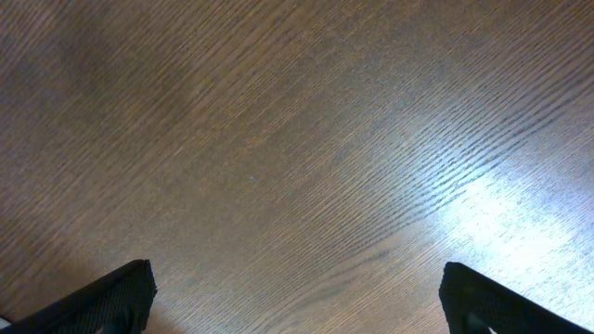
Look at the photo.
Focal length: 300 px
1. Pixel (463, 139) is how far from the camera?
0.221 meters.
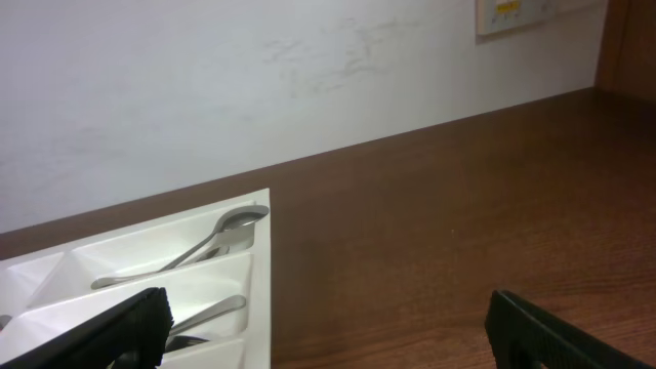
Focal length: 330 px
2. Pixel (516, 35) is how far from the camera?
0.540 meters.
